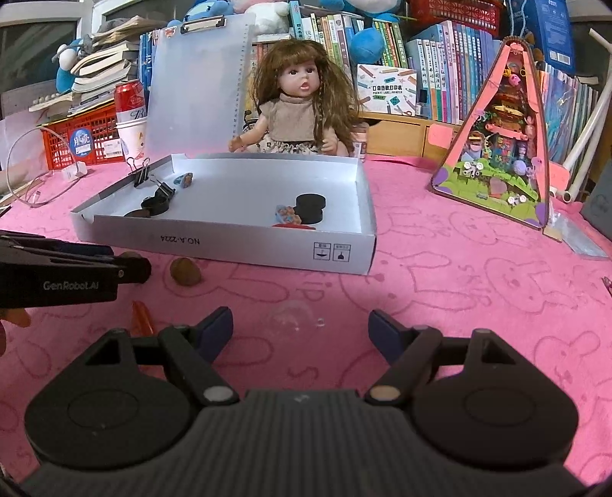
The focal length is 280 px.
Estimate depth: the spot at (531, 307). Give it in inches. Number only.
6.8
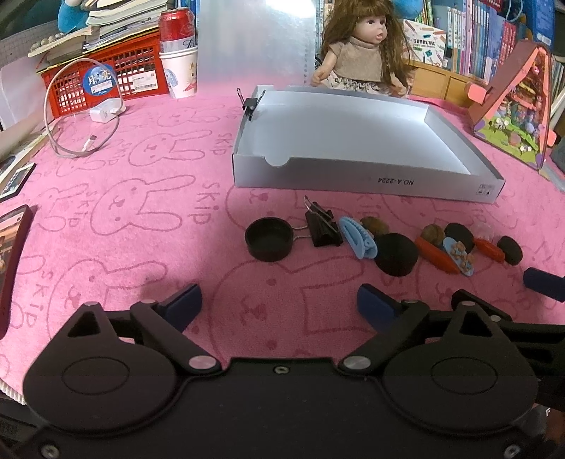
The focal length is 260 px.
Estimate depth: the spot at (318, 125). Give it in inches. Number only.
13.1
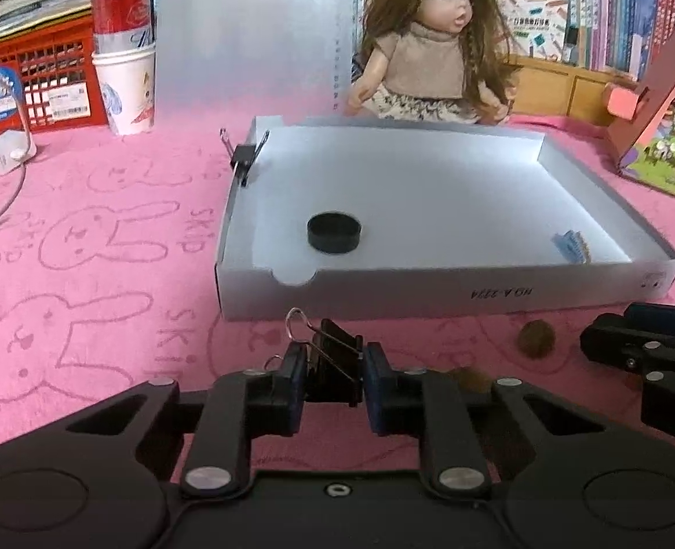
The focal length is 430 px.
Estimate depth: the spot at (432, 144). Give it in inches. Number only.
15.5
